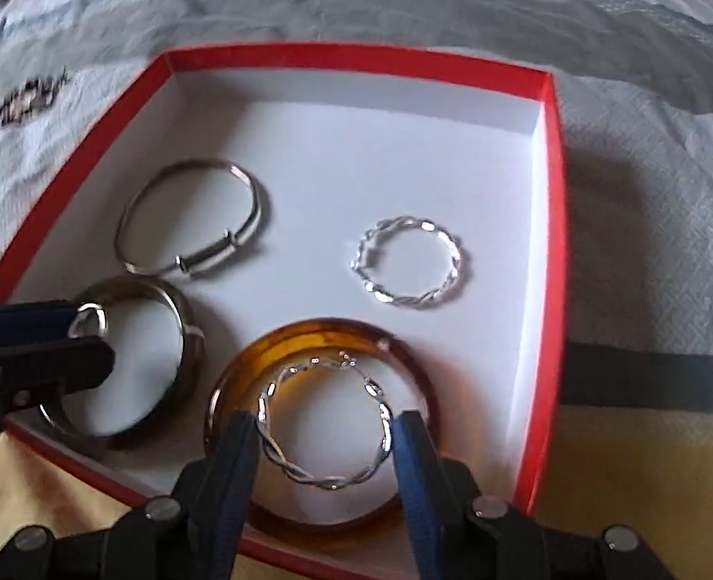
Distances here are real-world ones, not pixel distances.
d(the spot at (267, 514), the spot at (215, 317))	7.7 cm
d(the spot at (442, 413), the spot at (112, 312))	13.6 cm
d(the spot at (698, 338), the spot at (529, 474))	10.8 cm
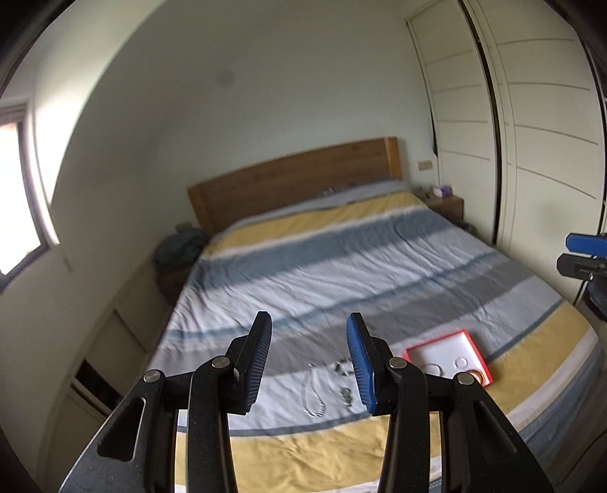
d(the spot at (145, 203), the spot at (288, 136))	143.4 cm
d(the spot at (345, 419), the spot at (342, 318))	38.0 cm
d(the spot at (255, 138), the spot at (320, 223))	92.4 cm
